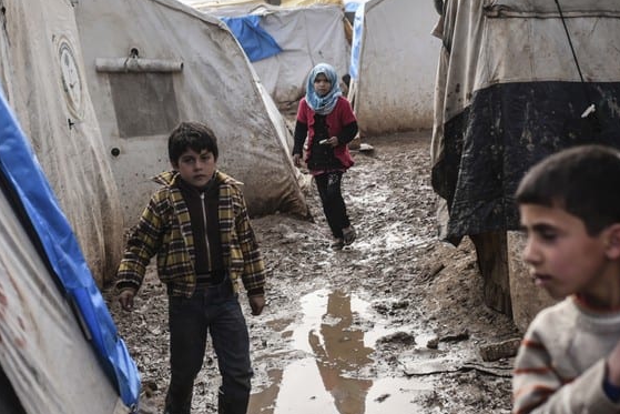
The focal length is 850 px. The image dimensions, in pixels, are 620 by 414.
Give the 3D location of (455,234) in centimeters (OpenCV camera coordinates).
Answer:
(97, 18, 566)

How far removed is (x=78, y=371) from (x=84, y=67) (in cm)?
530

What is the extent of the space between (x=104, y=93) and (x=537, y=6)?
4.19 metres

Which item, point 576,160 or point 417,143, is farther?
point 417,143

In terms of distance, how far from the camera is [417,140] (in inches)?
604

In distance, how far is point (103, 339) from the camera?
10.6 ft

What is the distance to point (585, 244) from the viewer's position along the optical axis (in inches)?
63.5

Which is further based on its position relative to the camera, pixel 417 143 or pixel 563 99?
pixel 417 143

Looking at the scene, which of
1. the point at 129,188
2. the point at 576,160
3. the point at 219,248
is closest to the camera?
the point at 576,160

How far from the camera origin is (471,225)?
5.63m

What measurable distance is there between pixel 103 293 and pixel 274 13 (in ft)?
43.5

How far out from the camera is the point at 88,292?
3.14 meters

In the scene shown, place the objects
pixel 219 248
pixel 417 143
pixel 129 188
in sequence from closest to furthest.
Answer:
pixel 219 248, pixel 129 188, pixel 417 143

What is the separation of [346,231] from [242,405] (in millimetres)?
4700

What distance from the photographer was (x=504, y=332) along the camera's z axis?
5777 millimetres

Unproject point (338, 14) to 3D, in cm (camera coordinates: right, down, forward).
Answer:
(67, -439, 1931)

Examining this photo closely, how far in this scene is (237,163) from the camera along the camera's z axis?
31.2 feet

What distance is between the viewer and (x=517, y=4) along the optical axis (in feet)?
18.3

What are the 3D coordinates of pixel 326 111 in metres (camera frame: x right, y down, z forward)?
(0.18, -0.97, 8.64)

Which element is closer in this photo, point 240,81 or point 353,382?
point 353,382

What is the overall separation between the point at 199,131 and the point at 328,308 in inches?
124

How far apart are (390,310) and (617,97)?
2.37m

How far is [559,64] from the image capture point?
18.5ft
